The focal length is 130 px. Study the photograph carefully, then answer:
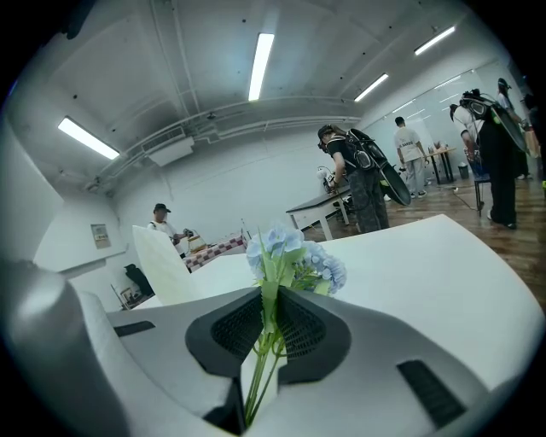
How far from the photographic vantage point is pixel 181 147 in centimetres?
207.9

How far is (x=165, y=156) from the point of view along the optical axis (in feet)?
6.648

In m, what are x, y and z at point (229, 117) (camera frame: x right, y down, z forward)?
(-0.974, -2.279, 2.305)

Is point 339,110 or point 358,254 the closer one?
point 358,254

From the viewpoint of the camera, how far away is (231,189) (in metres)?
2.898

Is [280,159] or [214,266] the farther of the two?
[280,159]

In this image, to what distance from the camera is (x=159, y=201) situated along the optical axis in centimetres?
239.9

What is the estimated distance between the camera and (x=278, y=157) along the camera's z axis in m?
3.176

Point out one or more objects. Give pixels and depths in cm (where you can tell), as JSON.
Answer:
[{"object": "vase", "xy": [161, 265], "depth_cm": 15.8}, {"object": "flowers", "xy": [295, 256]}]

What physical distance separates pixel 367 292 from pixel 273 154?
11.454 feet

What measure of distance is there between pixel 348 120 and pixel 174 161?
17.657ft

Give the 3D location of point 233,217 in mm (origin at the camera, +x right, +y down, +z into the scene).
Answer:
(-956, -79, 2934)

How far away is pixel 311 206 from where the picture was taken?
4.679 ft

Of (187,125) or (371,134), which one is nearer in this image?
(187,125)

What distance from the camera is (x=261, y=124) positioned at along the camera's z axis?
2452mm

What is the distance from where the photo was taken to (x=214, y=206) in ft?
9.196

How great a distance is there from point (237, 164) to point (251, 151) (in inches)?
19.41

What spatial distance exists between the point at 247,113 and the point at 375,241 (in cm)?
350.5
